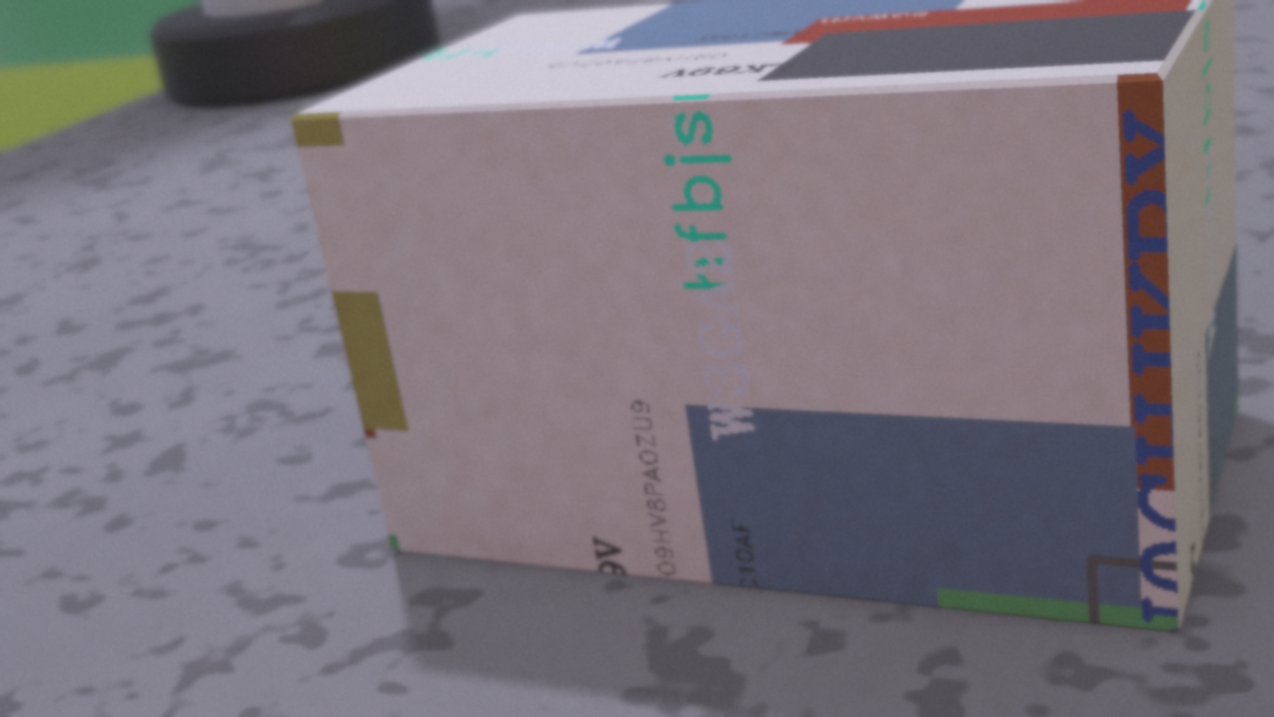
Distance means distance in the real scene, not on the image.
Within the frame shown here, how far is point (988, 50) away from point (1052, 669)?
0.267 ft

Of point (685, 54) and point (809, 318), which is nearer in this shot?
point (809, 318)

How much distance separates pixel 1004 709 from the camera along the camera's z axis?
0.657 feet

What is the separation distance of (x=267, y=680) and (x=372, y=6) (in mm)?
481

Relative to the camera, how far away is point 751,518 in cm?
23.1

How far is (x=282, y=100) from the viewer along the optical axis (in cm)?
66.8

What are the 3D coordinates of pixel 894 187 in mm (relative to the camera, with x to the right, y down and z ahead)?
(33, -22, 201)

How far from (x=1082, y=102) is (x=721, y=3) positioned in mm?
99

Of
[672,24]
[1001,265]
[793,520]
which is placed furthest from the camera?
[672,24]

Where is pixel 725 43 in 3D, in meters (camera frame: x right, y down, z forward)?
(0.013, -0.048, 0.239)

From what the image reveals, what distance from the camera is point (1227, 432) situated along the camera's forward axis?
25.3cm

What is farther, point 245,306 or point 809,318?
point 245,306

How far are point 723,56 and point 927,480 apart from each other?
68 mm

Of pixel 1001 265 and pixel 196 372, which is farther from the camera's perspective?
pixel 196 372

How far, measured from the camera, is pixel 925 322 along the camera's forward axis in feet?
0.679

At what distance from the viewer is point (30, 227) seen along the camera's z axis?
1.724ft

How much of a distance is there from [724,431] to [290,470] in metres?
0.112

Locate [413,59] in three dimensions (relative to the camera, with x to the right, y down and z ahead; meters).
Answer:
(-0.098, -0.131, 0.691)

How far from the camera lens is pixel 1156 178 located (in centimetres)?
18.7

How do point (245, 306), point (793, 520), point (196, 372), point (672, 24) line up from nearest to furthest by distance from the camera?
point (793, 520) → point (672, 24) → point (196, 372) → point (245, 306)

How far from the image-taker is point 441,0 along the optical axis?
885 millimetres

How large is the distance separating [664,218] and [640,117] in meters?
0.014

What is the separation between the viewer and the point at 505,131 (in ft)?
0.732
